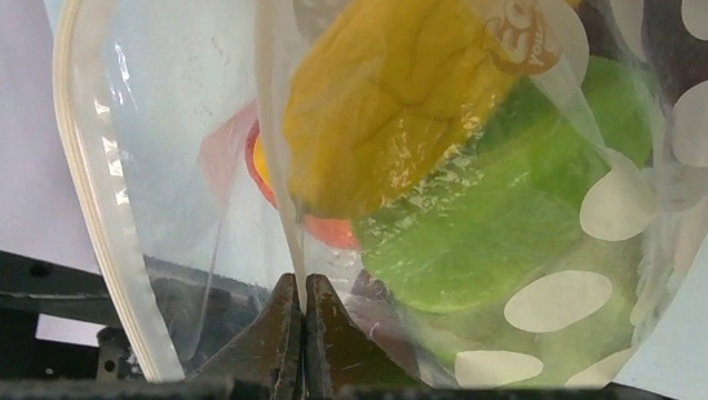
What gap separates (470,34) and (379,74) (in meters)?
0.026

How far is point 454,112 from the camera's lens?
5.95 inches

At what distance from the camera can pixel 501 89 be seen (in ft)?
0.502

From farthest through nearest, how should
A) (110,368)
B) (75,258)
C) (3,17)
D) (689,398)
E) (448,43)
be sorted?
(75,258), (3,17), (689,398), (110,368), (448,43)

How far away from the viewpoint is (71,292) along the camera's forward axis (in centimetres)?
22.1

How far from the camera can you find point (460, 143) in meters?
0.155

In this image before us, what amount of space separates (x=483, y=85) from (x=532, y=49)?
1.8 centimetres

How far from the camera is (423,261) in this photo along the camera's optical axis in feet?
0.533

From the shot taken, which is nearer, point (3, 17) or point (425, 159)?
point (425, 159)

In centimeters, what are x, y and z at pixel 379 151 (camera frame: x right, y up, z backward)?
(0.6, 1.3, -14.8)

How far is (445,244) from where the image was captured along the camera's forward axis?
0.162m

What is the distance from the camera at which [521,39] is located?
0.500 feet

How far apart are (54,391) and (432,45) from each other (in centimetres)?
13.1

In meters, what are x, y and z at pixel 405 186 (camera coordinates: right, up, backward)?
(0.013, 0.004, -0.153)

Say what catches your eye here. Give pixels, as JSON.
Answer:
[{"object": "zip-top bag", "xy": [182, 103]}]

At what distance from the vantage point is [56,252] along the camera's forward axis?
2.430 ft

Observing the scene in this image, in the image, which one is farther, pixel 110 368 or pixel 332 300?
pixel 110 368
